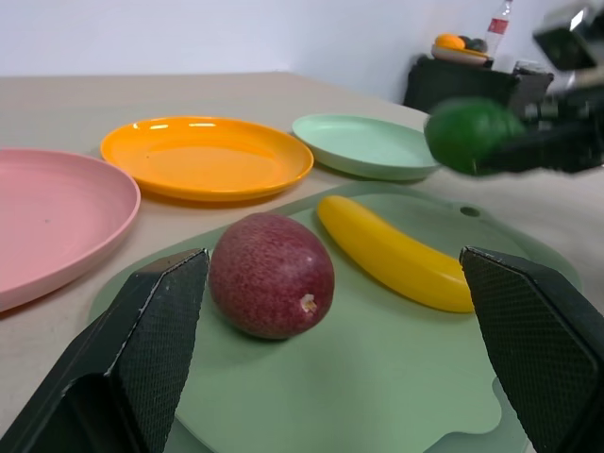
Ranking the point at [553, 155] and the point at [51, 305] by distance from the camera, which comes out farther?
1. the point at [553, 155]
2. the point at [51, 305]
1
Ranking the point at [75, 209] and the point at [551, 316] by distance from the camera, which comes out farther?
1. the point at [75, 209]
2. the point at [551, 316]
1
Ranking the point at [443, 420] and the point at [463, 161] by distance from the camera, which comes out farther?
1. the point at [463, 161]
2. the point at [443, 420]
1
